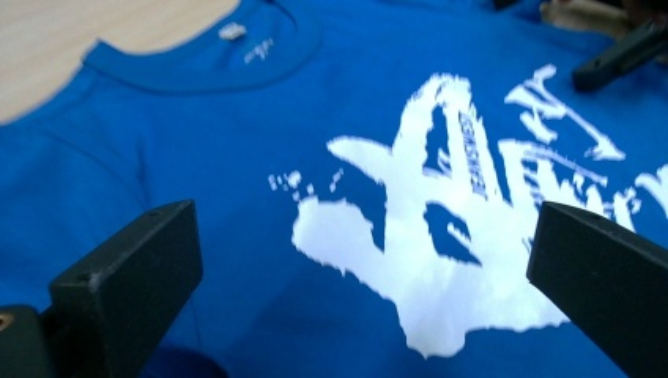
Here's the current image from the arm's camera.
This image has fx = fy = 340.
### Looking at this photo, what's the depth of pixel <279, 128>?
Approximately 17.5 centimeters.

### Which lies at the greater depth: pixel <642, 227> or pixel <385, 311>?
Pixel <642, 227>.

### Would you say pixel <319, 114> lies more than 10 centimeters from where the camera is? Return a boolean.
True

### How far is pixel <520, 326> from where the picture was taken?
Approximately 12.5 centimeters.

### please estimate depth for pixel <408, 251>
Approximately 14.0 centimeters.

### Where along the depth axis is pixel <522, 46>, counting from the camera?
Approximately 23.4 centimeters.

